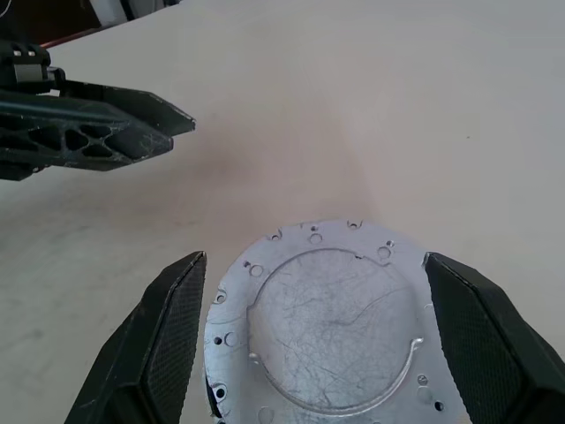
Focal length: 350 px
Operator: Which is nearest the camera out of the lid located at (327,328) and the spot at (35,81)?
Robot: The lid located at (327,328).
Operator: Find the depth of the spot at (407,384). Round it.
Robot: Approx. 0.10 meters.
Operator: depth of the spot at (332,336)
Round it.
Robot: Approx. 0.11 meters.
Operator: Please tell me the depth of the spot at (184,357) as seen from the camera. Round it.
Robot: Approx. 0.08 meters.
